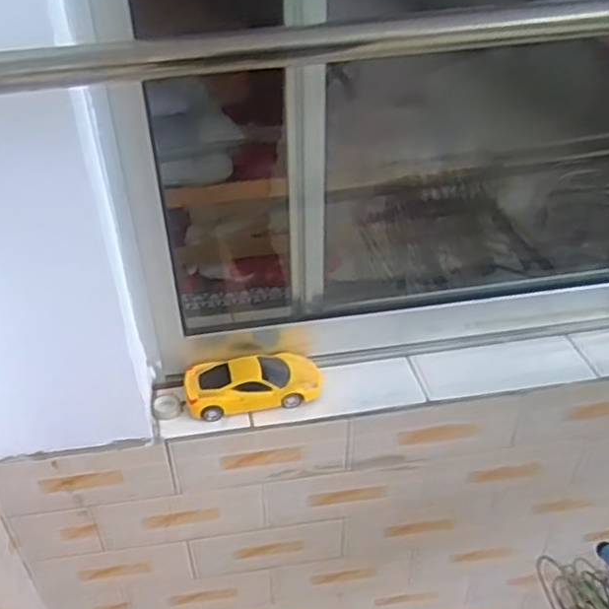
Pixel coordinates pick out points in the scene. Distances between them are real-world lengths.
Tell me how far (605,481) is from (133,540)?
814 mm

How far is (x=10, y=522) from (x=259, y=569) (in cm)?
42.9

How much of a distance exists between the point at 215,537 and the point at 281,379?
318 mm

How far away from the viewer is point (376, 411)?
3.052ft

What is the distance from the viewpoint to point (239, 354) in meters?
0.978

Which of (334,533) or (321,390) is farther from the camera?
(334,533)

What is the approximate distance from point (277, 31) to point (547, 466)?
0.801 metres

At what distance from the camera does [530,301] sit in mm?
1175

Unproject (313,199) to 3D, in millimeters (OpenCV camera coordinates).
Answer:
(9, -133, 889)

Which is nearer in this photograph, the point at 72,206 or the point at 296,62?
the point at 72,206

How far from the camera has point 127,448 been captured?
2.861 ft

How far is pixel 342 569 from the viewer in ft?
4.001

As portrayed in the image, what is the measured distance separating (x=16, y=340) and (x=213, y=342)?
11.20 inches

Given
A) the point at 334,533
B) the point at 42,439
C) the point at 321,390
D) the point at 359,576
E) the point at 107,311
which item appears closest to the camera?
the point at 107,311

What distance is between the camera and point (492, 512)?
46.04 inches

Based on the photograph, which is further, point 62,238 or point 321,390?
point 321,390

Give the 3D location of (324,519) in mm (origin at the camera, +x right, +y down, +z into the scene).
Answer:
(32, 360, 1055)

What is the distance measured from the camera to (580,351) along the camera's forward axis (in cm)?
105.1

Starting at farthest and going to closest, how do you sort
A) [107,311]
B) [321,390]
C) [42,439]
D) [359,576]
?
1. [359,576]
2. [321,390]
3. [42,439]
4. [107,311]

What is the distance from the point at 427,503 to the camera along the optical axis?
3.626ft

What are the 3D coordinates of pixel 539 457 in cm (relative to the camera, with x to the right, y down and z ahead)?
(38.4, 25.7, 108.7)

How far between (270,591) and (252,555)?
4.38 inches

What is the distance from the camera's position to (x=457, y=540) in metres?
1.210
